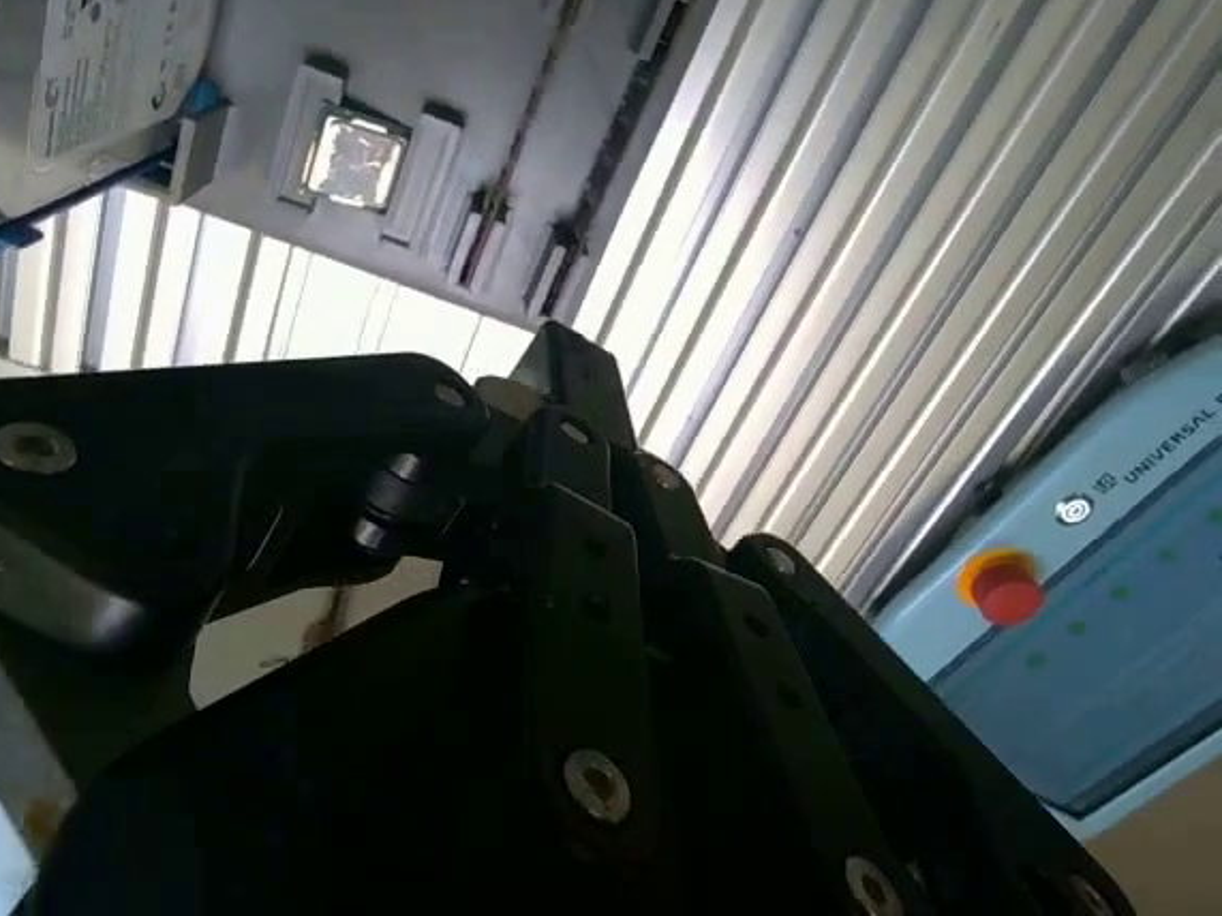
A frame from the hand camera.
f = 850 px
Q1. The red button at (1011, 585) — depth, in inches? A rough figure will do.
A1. Looks like 16in.

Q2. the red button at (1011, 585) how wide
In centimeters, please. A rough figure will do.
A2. 3cm

